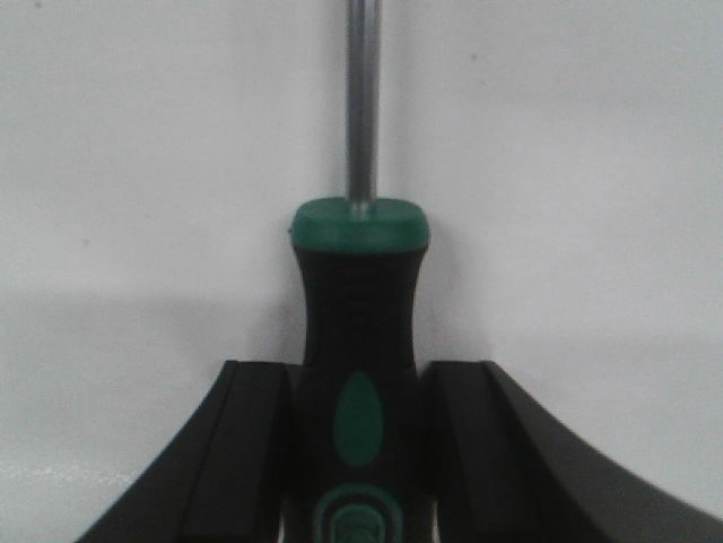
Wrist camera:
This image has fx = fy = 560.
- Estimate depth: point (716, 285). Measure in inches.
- about 5 inches
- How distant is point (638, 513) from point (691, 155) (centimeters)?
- about 7 centimeters
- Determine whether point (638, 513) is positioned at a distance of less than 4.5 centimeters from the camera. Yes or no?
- no
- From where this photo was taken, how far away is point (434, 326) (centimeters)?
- about 12 centimeters
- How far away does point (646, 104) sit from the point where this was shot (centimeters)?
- about 11 centimeters
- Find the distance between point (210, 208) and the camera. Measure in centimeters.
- about 11 centimeters
